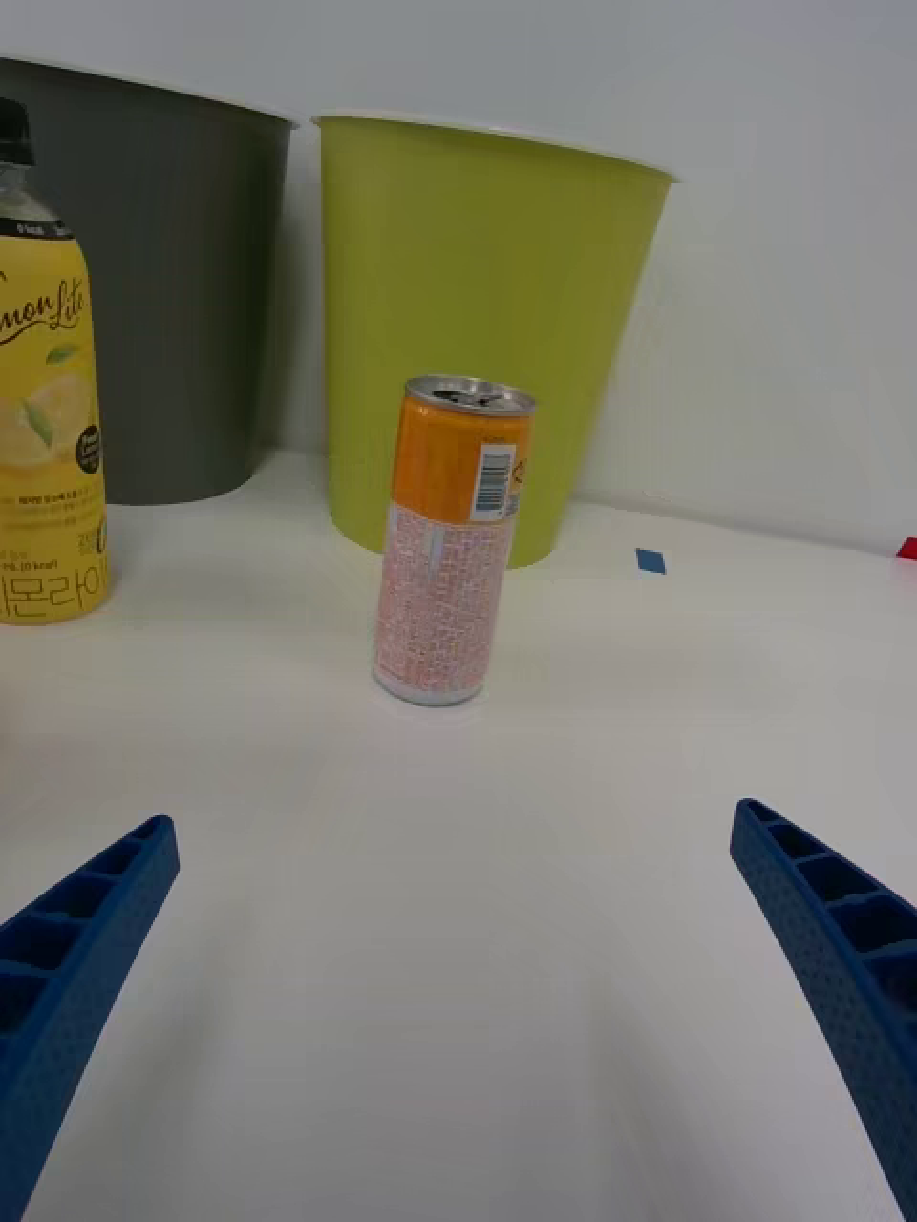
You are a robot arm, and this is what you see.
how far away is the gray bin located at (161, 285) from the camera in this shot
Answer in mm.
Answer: 413
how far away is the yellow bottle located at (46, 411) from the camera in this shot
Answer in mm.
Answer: 302
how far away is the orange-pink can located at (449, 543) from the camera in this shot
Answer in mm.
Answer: 291
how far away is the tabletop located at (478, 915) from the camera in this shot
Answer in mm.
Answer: 237
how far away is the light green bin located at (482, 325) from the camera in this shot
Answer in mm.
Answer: 385
